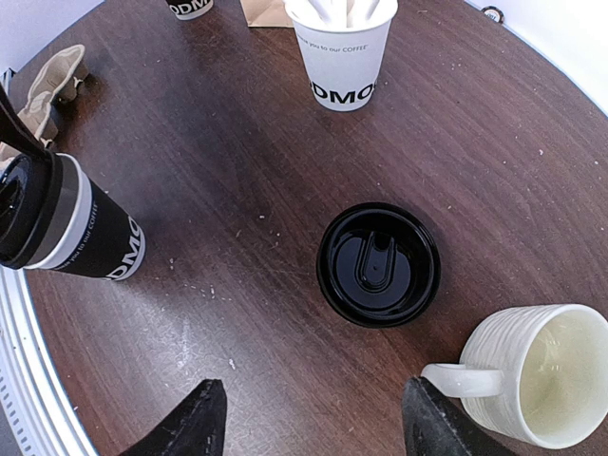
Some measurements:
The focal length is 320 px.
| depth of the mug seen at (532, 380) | 7.7 in |
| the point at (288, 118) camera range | 12.0 in |
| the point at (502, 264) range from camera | 9.5 in |
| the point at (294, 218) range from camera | 10.6 in |
